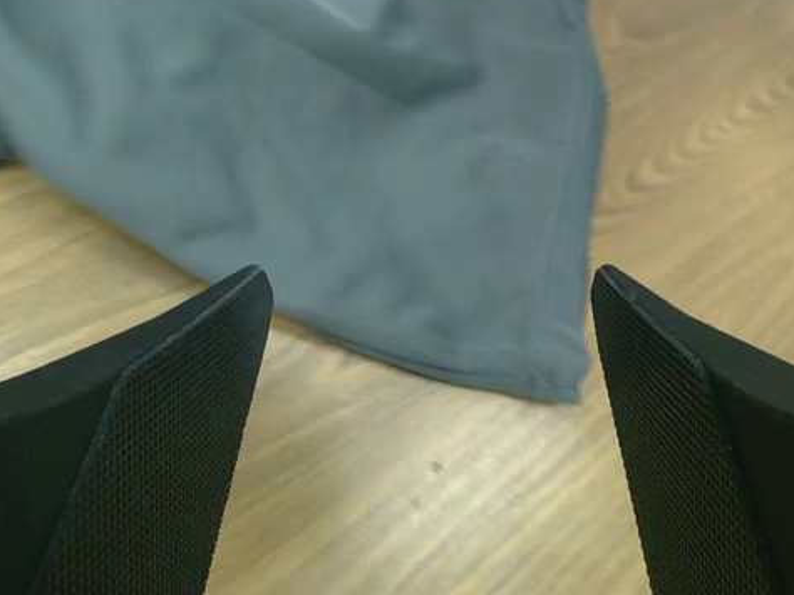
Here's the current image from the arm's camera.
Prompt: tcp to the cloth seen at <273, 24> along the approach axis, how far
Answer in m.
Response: Estimated 0.12 metres.

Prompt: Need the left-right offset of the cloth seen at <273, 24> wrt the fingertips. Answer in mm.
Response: About 59 millimetres left, I think.

